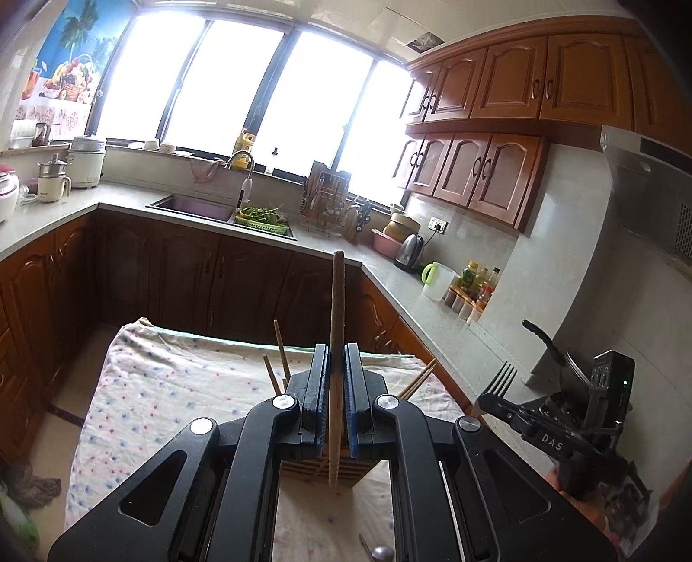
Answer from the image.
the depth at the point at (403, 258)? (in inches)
61.1
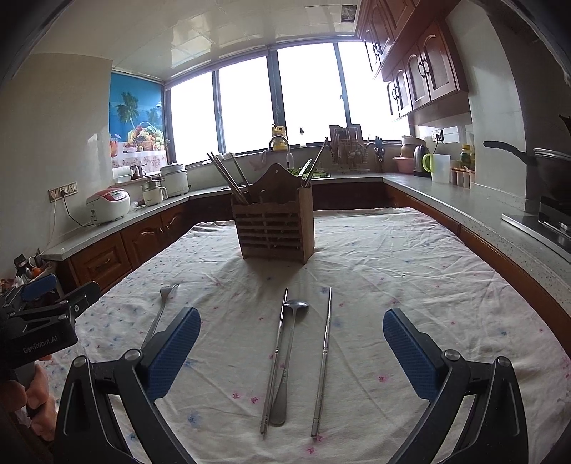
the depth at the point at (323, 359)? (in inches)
7.8
